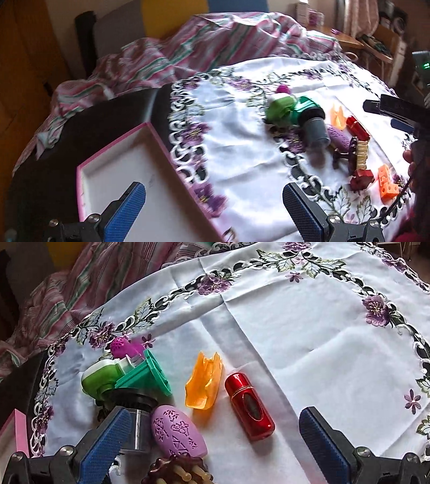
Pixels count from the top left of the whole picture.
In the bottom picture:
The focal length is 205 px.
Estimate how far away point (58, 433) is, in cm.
23.3
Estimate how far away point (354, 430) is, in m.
0.154
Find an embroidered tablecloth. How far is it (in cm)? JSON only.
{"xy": [319, 320], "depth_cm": 25.2}
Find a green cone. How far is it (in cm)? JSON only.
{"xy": [149, 375], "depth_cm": 23.0}
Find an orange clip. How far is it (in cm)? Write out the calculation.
Position in the image: (204, 382)
Opposite edges: (189, 378), (218, 387)
Apparent size = √((218 − 189)² + (387 − 378)²) = 30 px
Actual size ≈ 3.3 cm
Distance = focal length × actual size ÷ apparent size = 205 × 3.3 ÷ 30 = 22.6 cm
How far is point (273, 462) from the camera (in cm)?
16.2
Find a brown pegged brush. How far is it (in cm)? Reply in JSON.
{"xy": [179, 482], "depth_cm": 13.4}
